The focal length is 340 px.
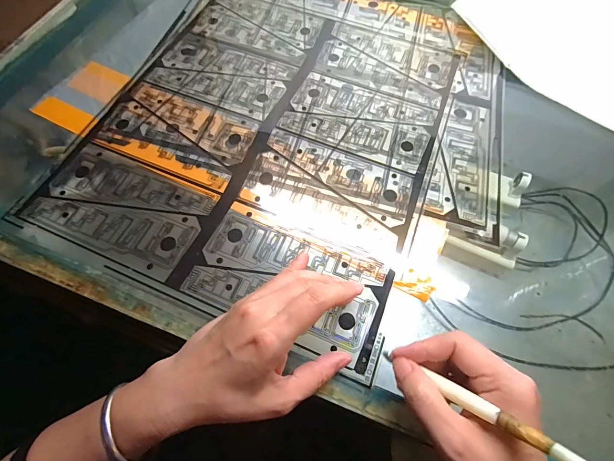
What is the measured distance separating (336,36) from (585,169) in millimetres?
424

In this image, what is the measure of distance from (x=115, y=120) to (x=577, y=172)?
2.133ft

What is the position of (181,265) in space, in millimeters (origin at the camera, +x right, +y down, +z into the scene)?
(-109, 29, 284)

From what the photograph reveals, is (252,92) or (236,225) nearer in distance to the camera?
(236,225)

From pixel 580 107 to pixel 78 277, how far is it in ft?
1.850

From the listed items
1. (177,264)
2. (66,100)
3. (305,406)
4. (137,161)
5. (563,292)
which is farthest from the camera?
(563,292)

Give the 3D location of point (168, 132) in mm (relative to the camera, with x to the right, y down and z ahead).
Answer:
(-146, -103, 345)

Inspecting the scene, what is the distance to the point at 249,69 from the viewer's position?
1.300ft

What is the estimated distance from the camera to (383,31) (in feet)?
1.455

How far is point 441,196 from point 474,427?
7.91 inches

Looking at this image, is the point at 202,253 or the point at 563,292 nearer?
the point at 202,253

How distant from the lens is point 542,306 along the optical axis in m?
0.481

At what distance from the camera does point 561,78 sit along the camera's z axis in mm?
425

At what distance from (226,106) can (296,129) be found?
0.084m

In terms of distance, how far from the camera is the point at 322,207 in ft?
1.041

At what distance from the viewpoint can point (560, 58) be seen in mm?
432

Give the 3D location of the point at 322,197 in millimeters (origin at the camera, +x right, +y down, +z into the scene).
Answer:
(13, -32, 322)

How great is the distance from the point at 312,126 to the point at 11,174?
45.2 centimetres

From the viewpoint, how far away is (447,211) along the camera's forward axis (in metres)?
0.326

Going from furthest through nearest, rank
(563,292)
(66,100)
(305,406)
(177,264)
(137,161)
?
(563,292) > (305,406) > (66,100) > (137,161) > (177,264)

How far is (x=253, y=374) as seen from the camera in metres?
0.208

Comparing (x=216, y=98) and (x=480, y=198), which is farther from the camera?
(x=216, y=98)

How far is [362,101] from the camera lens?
38.4cm
